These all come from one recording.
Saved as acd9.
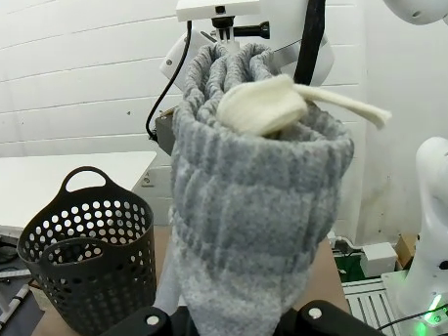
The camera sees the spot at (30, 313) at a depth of 175 cm.
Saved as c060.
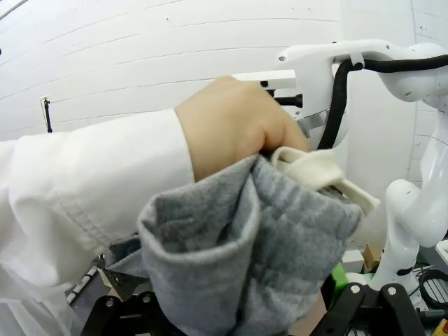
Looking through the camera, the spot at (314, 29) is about 147 cm away.
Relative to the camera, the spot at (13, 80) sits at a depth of 174 cm.
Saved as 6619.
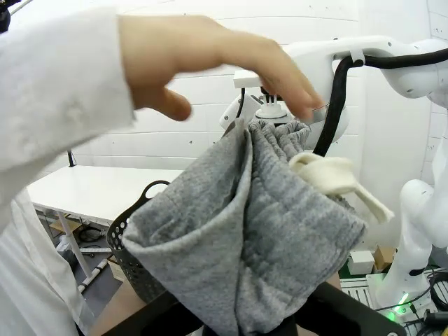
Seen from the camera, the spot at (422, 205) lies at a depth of 50 cm.
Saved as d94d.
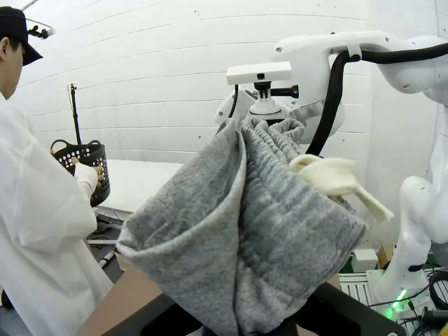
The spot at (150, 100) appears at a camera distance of 183 cm.
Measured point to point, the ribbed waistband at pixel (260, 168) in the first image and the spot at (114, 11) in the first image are 179 cm apart.
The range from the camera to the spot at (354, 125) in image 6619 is 151 cm.
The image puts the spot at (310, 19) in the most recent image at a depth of 144 cm.
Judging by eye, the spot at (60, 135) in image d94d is 213 cm from the camera.
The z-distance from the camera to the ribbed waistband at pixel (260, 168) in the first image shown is 8 cm.
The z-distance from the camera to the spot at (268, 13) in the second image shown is 147 cm.
